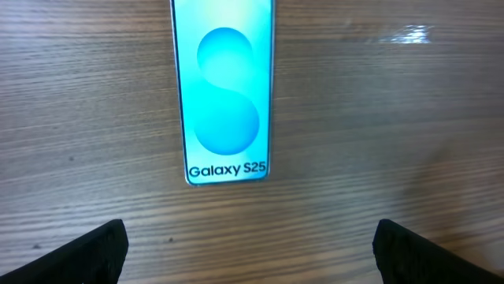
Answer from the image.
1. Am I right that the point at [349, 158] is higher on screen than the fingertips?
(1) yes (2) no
1
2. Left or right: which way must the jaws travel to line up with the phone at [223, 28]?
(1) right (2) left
2
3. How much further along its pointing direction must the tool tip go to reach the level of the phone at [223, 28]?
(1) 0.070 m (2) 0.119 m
2
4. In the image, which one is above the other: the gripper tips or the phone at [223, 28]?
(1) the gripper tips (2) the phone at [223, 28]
2
